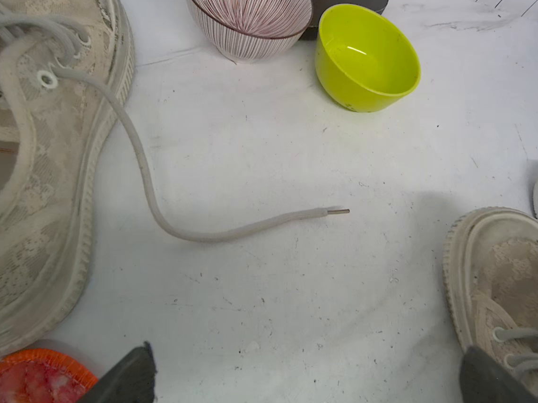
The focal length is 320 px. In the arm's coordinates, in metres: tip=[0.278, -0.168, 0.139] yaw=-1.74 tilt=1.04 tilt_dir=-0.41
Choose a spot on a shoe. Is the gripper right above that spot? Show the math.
Shoe: at (515, 284)
Going straight down, the gripper lands at: (220, 368)
Gap right in the picture ~ 0.226 m
Gap up in the picture ~ 0.058 m
Picture right, in the arm's axes = (cos(yaw), sin(yaw)) = (cos(-1.74), sin(-1.74)) = (-0.168, -0.986)
Picture up, in the arm's axes = (-sin(yaw), cos(yaw)) = (0.986, -0.168)
Move = gap right * picture right + gap up * picture up = 0.226 * (-0.168, -0.986) + 0.058 * (0.986, -0.168) = (0.019, -0.233) m
Target = tip + move = (0.278, -0.168) + (0.019, -0.233) = (0.297, -0.401) m
Distance to move = sqrt(0.019**2 + (-0.233)**2) = 0.234 m
Lined up (within 0.02 m)? 0.234 >= 0.02, so no
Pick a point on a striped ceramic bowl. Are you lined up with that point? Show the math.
Striped ceramic bowl: at (250, 3)
Going straight down, the gripper lands at: (220, 368)
Gap right in the picture ~ -0.010 m (measured in the arm's xy plane; from this camera angle, the point appears right of the landing spot)
Gap up in the picture ~ 0.297 m
Picture right, in the arm's axes = (cos(yaw), sin(yaw)) = (cos(-1.74), sin(-1.74)) = (-0.168, -0.986)
Picture up, in the arm's axes = (-sin(yaw), cos(yaw)) = (0.986, -0.168)
Move = gap right * picture right + gap up * picture up = -0.010 * (-0.168, -0.986) + 0.297 * (0.986, -0.168) = (0.295, -0.040) m
Target = tip + move = (0.278, -0.168) + (0.295, -0.040) = (0.573, -0.208) m
Distance to move = sqrt(0.295**2 + (-0.040)**2) = 0.298 m
Lined up (within 0.02 m)? 0.298 >= 0.02, so no
